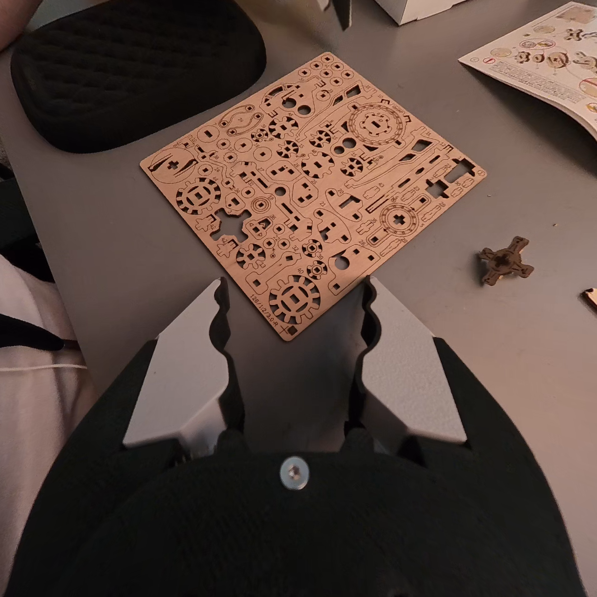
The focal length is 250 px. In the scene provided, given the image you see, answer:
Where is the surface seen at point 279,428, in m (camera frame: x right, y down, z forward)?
(-0.010, 0.068, 0.131)

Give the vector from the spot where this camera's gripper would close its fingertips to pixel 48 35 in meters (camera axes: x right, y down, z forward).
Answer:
(-0.186, -0.185, 0.036)

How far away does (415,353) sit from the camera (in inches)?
3.27

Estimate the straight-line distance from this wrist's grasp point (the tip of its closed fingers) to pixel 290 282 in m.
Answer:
0.005

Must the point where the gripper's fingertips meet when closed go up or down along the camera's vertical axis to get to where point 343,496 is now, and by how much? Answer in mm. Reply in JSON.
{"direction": "down", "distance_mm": 50}

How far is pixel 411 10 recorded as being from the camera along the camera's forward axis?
0.214 metres

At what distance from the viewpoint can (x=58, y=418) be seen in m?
0.128

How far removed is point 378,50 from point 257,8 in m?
0.120

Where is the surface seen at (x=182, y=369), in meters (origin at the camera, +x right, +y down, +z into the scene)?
(-0.036, 0.022, 0.078)

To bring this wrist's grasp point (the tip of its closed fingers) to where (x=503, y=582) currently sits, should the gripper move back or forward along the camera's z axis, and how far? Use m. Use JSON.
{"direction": "back", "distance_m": 0.115}

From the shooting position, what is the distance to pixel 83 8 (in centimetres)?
23.0

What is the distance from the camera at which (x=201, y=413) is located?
65mm

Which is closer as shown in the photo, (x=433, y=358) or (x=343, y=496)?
(x=343, y=496)

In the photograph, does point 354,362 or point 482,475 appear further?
point 354,362

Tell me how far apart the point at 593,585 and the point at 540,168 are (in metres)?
0.233

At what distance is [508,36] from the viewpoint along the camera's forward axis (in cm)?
21.5

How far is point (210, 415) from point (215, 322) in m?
0.040

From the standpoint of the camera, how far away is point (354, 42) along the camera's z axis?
216 millimetres

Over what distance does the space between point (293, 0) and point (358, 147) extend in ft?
0.596

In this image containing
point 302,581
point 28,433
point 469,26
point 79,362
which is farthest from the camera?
point 469,26

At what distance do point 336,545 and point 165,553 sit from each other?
2.8cm

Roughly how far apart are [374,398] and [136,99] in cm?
23.7

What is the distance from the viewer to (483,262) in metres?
0.157

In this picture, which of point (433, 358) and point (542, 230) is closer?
point (433, 358)

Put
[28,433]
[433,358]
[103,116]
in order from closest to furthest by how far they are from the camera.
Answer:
[433,358] → [28,433] → [103,116]

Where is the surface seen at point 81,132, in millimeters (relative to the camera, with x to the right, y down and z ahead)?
(-149, -114, 172)

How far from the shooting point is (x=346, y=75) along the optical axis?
201mm
